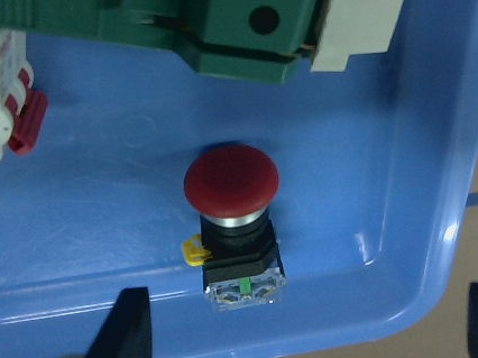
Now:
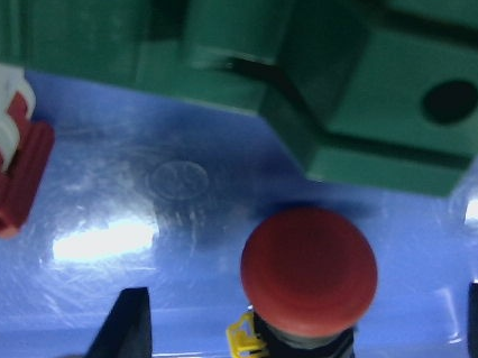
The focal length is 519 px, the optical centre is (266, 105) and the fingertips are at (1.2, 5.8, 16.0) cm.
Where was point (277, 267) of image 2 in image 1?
[208, 180]
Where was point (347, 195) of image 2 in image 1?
[257, 134]
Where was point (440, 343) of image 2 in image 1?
[357, 267]
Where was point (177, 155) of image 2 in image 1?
[133, 110]
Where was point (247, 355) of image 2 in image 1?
[197, 259]
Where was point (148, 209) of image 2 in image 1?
[117, 156]
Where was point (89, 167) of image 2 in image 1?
[72, 125]
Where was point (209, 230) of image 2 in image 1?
[162, 172]
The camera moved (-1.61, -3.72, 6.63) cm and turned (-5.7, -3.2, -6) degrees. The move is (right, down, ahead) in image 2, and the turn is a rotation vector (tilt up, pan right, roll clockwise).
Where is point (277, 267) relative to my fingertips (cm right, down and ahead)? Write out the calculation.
Match in image 1: (208, 180)
Lens distortion: small
With the camera's turn undone = (208, 180) rotated by (5.7, 3.2, 6) degrees = (233, 123)
Shift in y = 123 - 267 = -144 px
Pixels from centre = 123 - 105 = 18 px
Depth = (focal length × move down - pixels from centre × move ahead) / shift = (519 × (-3.72) - 18 × 6.63) / (-144) = (-1930.68 - 119.34) / (-144) = -2050.02 / (-144) = 14.2 cm
Right of the camera = (x - centre x) × depth / focal length = (277 - 266) × 14.2 / 519 = 0.3 cm
Down from the camera = (y - centre y) × depth / focal length = (267 - 105) × 14.2 / 519 = 4.4 cm
From the fingertips = (right, down, depth) - fingertips = (0.3, 4.4, 14.2) - (1.2, 5.8, 16.0) = (-0.9, -1.4, -1.8) cm
Between the fingers? maybe
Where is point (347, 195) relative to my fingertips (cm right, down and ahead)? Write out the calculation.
Match in image 1: (257, 134)
Lens distortion: small
With the camera's turn undone = (257, 134) rotated by (5.7, 3.2, 6) degrees = (286, 83)
Shift in y = 83 - 195 = -112 px
Pixels from centre = 83 - 105 = -22 px
Depth = (focal length × move down - pixels from centre × move ahead) / shift = (519 × (-3.72) - (-22) × 6.63) / (-112) = (-1930.68 - (-145.86)) / (-112) = -1784.82 / (-112) = 15.9 cm
Right of the camera = (x - centre x) × depth / focal length = (347 - 266) × 15.9 / 519 = 2.5 cm
Down from the camera = (y - centre y) × depth / focal length = (195 - 105) × 15.9 / 519 = 2.8 cm
From the fingertips = (right, down, depth) - fingertips = (2.5, 2.8, 15.9) - (1.2, 5.8, 16.0) = (1.3, -3.0, -0.1) cm
Between the fingers? no
